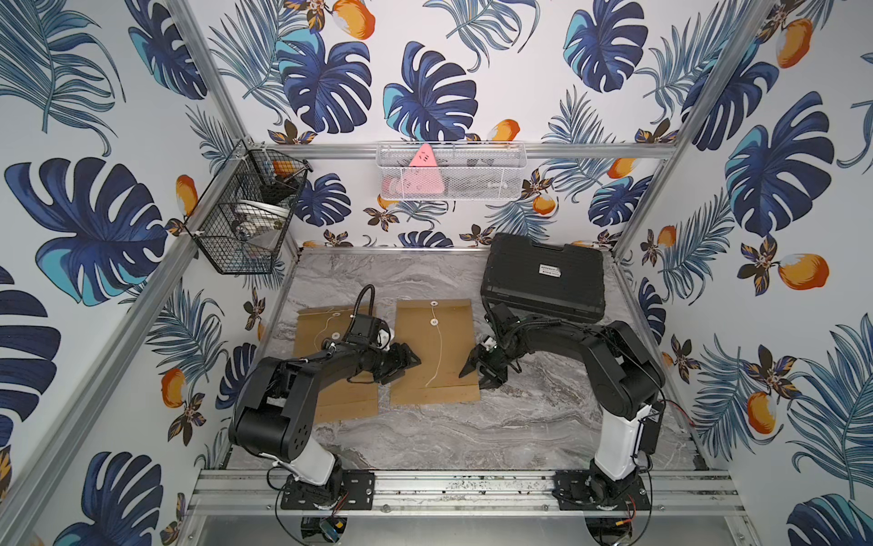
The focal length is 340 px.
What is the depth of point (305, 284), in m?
1.153
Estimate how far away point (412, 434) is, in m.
0.843
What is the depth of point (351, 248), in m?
1.295
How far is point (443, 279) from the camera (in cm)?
117.0
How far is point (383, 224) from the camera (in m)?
1.203
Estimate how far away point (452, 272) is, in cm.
117.8
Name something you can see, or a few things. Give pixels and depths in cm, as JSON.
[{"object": "black plastic tool case", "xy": [569, 279], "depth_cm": 107.1}]
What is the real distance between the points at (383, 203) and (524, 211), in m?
0.477
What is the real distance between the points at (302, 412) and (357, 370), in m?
0.222
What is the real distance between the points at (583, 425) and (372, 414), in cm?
53.7
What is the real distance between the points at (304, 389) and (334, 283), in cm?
71.2
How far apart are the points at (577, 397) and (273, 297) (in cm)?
99.7
